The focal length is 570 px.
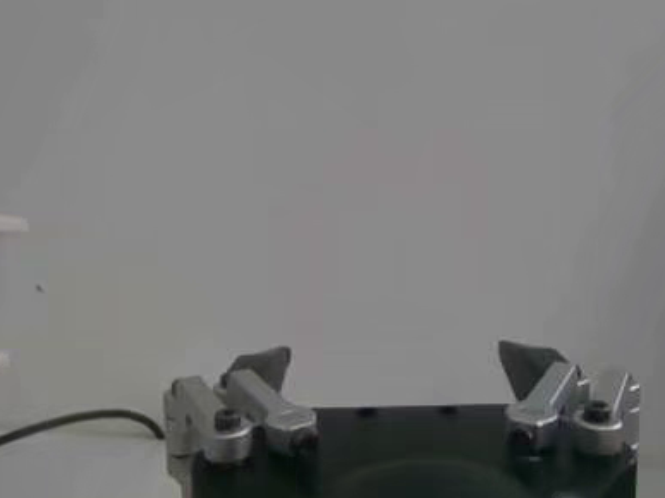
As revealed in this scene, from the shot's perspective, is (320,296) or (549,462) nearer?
(549,462)

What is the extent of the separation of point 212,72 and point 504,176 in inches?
11.83

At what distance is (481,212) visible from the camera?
0.554m

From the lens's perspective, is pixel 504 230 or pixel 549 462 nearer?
pixel 549 462

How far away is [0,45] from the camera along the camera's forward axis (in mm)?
550

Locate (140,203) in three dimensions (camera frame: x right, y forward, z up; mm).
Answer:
(-180, 554, 43)

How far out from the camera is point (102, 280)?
0.556m

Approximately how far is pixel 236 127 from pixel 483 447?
0.456 m

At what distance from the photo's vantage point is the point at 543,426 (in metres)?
0.145

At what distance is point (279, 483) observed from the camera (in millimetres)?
135

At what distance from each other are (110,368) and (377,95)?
36.3 centimetres

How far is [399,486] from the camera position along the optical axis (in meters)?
0.123

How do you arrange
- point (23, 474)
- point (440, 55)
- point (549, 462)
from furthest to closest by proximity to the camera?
point (440, 55) → point (23, 474) → point (549, 462)

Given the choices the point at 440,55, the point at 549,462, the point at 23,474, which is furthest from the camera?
the point at 440,55

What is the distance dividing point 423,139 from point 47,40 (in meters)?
0.366

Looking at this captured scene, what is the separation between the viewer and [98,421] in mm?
559

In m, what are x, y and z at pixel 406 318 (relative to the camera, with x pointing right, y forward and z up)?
(0.073, 0.556, -0.068)

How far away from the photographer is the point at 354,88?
21.66 inches

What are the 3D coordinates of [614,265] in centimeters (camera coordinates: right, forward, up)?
(28.7, 55.7, -1.7)

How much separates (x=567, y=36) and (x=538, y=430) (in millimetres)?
517

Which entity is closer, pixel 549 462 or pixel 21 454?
pixel 549 462

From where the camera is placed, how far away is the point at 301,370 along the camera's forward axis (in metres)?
0.557

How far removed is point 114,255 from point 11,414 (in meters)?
0.176
